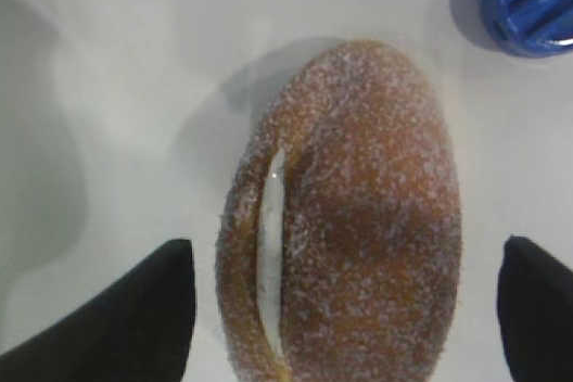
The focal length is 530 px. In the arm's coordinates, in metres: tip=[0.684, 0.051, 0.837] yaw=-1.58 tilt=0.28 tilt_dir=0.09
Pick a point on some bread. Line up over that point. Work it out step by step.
Bread: pixel (352, 141)
Spot straight below the gripper: (347, 275)
Offset right in the image ≈ 0.001 m
Offset up in the image ≈ 0.030 m
Image right, in the arm's axes = (cos(yaw), sin(yaw)) = (cos(-1.58), sin(-1.58)) = (-0.009, -1.000)
Image up, in the arm's axes = (-sin(yaw), cos(yaw)) = (1.000, -0.009)
Move = offset right × image right + offset up × image up = 0.001 × (-0.009, -1.000) + 0.030 × (1.000, -0.009) = (0.030, -0.001) m
Goal = tip + move = (0.684, 0.051) + (0.030, -0.001) = (0.714, 0.050) m
Length of the move = √(0.030² + (-0.001)²) = 0.030 m
Lined up before the move (within 0.02 m)? 0.030 ≥ 0.02, so no
